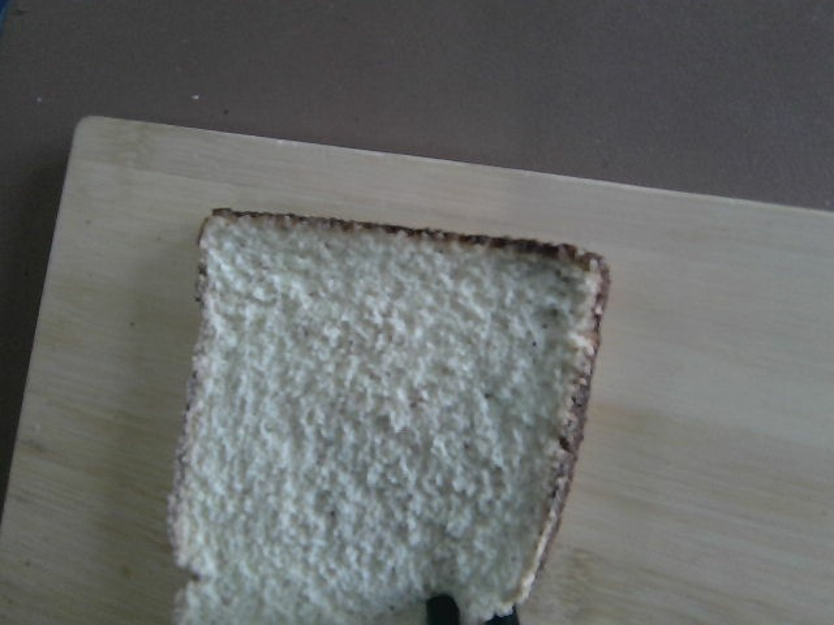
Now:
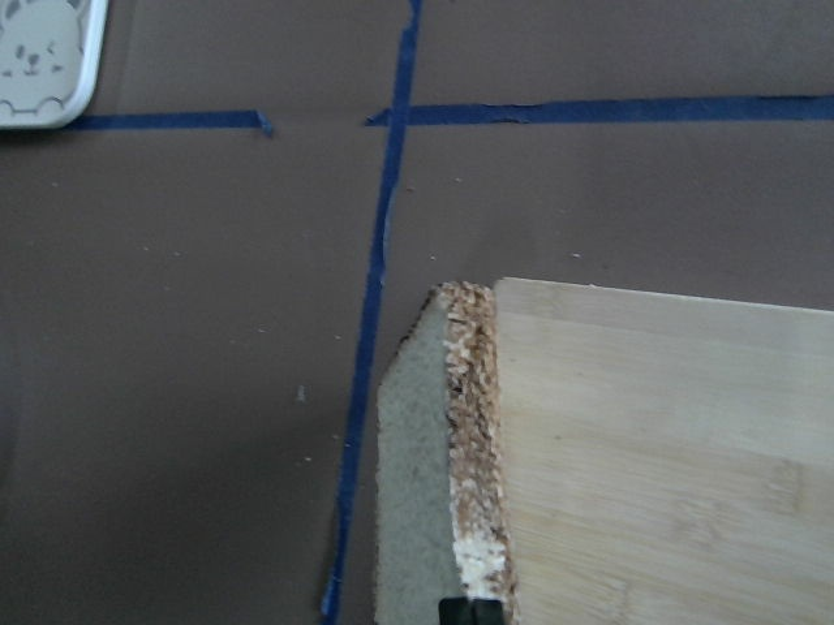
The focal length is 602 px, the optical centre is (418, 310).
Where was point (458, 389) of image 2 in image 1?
moved
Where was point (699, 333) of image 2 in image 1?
[294, 189]
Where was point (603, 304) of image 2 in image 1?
[194, 150]
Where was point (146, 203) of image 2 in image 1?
out of view
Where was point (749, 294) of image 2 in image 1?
[370, 147]
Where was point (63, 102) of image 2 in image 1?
out of view
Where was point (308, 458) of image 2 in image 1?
out of view
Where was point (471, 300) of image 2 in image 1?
moved
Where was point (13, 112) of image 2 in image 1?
out of view
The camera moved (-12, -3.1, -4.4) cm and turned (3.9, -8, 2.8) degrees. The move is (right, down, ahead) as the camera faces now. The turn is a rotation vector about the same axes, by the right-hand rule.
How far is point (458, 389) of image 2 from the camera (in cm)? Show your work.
Match in image 1: it moved, so can't triangulate
Depth by eye ≈ 13.3 cm
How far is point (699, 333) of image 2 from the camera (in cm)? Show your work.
Match in image 1: (294, 189)
Lens distortion: small
Without the rotation = (294, 189) rotated by (-3.9, 8, -2.8) degrees = (376, 237)
Parallax in x = 376 − 699 = -323 px
Pixels from centre = 376 − 418 = -42 px
Depth = (focal length × move right − pixels from centre × move ahead) / parallax = (602 × (-12) − (-42) × (-4.4)) / (-323) = (-7224 − 184.8) / (-323) = -7408.8 / (-323) = 22.9 cm
